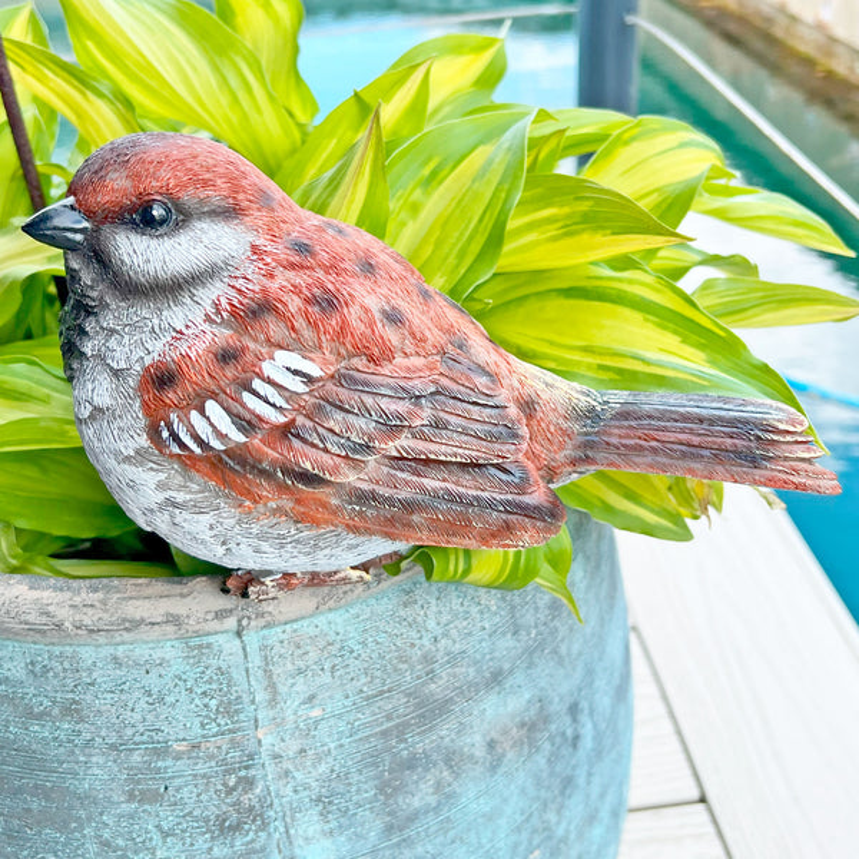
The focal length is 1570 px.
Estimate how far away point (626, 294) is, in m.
0.532
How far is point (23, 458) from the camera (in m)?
0.528
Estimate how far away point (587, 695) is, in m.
0.546
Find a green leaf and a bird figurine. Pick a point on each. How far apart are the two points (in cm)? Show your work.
Green leaf: at (620, 334), depth: about 52.8 cm
Bird figurine: at (332, 384), depth: about 43.1 cm
Offset in the image plane: about 9.3 cm
Depth offset = 52.8 - 43.1 = 9.7 cm
Distance = sqrt(offset in the image plane^2 + depth offset^2) = sqrt(9.3^2 + 9.7^2) = 13.4 cm
